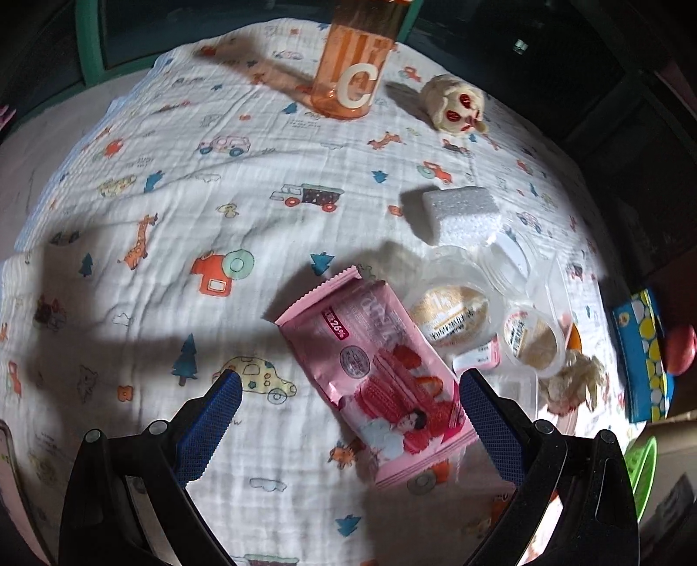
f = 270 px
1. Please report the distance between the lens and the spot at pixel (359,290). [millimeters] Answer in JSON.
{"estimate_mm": 154}
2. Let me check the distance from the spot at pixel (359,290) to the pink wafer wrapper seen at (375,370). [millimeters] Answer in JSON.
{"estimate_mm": 48}
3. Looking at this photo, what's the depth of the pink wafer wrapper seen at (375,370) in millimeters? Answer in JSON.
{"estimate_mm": 150}
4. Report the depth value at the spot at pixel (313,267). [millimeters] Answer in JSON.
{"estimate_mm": 184}
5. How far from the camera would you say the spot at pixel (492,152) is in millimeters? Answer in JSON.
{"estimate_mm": 333}
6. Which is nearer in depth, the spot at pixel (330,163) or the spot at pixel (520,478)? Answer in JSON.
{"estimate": "spot at pixel (520,478)"}
